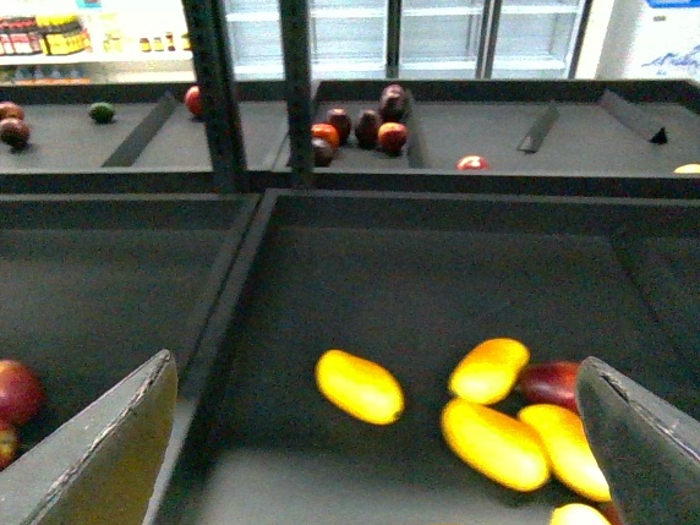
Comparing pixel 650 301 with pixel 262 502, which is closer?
pixel 262 502

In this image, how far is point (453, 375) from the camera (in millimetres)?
591

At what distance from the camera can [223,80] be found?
0.801 meters

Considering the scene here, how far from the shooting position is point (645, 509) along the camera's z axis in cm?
8.3

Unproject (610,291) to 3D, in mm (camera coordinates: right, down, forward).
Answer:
(414, 47, 785)

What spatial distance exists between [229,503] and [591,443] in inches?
19.21

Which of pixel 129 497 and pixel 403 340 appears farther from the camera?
pixel 403 340

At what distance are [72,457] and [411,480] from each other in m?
0.500

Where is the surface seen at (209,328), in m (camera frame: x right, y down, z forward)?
(-0.178, 0.084, 0.612)

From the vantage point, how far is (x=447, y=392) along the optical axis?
60.9 centimetres

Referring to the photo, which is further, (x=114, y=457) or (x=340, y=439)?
(x=340, y=439)

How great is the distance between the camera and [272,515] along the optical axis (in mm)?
489

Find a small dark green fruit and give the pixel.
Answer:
(100, 113)

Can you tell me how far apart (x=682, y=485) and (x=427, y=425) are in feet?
1.700

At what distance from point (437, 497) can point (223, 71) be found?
696 millimetres

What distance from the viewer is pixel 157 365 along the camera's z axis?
9.0cm

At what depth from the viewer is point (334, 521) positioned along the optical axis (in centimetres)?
48.3

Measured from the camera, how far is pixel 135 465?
8.1 cm
